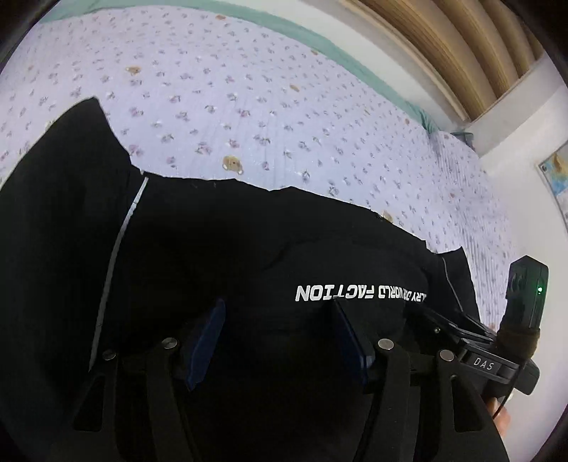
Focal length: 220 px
### Point to the lilac floral bedsheet, then give the depth in centimeters.
column 249, row 107, 22.9 centimetres

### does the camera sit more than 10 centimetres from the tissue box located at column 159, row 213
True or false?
I can't tell, because I don't see any tissue box.

### Please report the distance between the lens and the large black garment located at column 213, row 231.
around 13.7 centimetres

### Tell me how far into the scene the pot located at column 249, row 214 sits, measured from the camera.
I can't tell, because I don't see any pot.

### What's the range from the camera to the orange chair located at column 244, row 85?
I can't see the orange chair here.

